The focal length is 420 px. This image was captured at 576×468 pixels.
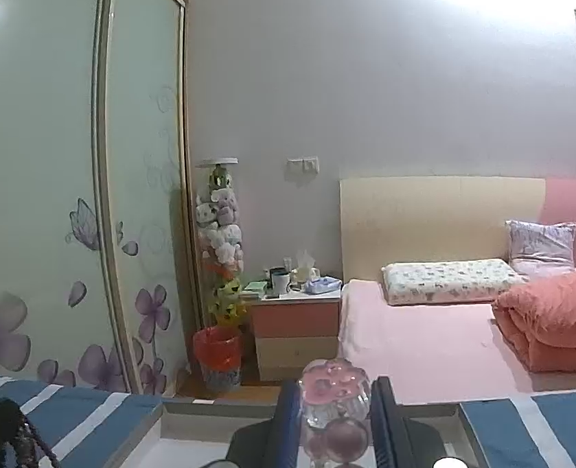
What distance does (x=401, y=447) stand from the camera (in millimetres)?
80

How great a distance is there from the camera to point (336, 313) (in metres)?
2.047

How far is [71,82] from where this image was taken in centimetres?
141.5

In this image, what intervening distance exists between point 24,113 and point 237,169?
139.9cm

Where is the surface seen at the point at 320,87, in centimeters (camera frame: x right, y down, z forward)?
(17.2, -84.5, 232.2)

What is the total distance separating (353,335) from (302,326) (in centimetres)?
59.1

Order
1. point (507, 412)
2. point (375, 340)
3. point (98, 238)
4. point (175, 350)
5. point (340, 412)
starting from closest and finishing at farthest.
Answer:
point (340, 412), point (507, 412), point (375, 340), point (98, 238), point (175, 350)

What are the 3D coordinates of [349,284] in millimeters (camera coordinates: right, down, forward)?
(331, 270, 2242)

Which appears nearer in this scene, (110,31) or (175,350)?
(110,31)

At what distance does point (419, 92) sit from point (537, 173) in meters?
0.838

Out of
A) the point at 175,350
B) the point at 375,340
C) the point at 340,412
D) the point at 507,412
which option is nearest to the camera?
the point at 340,412

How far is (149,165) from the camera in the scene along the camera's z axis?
202.8 centimetres

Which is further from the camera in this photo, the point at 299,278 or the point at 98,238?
the point at 299,278

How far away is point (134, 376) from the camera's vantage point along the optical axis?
169.4cm

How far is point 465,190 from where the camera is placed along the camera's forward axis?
2.175 meters

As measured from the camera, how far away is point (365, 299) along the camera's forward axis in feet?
6.411

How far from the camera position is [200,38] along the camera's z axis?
2406 mm

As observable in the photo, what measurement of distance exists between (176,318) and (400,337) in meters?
1.278

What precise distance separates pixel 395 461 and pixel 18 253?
1.383 m

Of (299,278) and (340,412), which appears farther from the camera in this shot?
(299,278)

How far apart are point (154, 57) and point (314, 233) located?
1.340 meters

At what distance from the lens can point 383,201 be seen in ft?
7.413

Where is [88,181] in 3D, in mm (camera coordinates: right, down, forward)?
(-799, -227, 1550)
